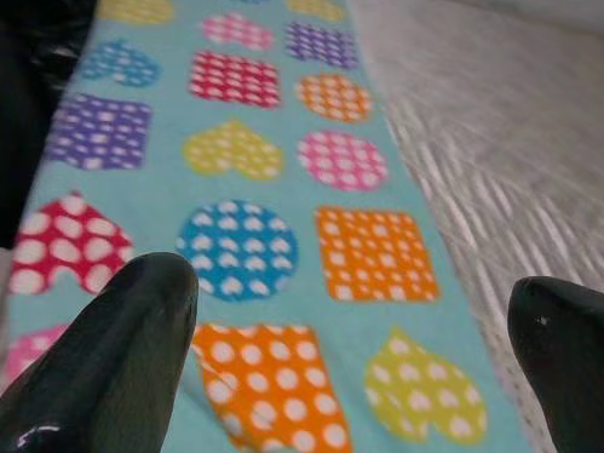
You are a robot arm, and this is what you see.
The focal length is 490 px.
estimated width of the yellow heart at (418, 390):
0.12 m
